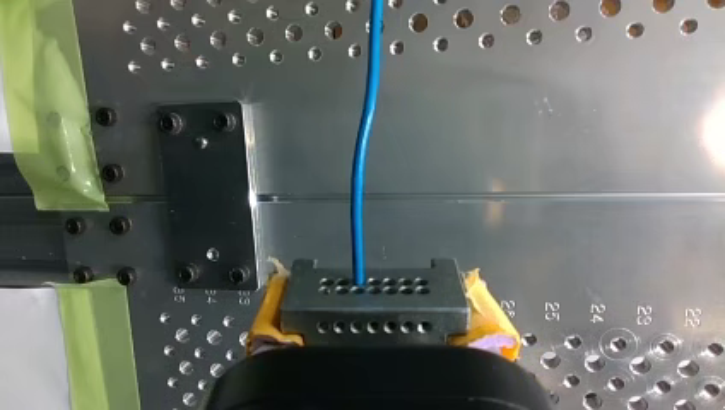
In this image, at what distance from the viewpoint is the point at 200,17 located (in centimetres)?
25.7

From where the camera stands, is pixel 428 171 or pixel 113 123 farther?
pixel 113 123

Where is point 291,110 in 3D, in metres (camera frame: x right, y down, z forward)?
(-0.036, -0.054, 0.256)

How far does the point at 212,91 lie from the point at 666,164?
0.705 ft

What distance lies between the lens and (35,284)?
324 millimetres

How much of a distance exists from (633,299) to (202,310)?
222 mm

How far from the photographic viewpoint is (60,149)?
0.938 feet

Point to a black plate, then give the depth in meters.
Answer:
(206,197), 0.272 meters

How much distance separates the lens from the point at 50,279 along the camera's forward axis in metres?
0.321

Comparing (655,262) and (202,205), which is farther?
(202,205)

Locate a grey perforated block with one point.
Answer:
(377, 301)

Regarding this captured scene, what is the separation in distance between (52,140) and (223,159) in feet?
0.338

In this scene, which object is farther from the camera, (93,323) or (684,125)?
(93,323)

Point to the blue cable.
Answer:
(361,154)

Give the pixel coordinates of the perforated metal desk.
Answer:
[554,128]

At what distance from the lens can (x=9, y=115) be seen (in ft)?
0.945

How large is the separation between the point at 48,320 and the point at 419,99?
263 mm

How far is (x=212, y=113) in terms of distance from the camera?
0.855ft

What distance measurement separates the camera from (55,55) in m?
0.278

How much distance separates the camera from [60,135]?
0.284 m

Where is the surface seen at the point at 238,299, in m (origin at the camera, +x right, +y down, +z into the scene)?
(-0.070, 0.044, 0.285)
